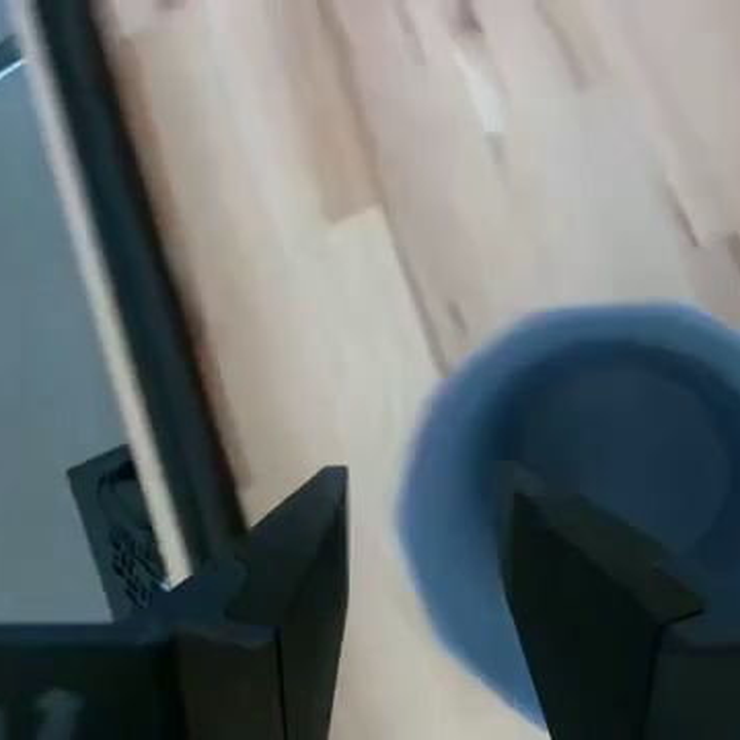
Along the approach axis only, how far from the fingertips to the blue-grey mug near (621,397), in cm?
10.7 centimeters
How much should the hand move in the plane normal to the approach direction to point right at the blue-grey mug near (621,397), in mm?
77 millimeters to the right and 26 millimeters down
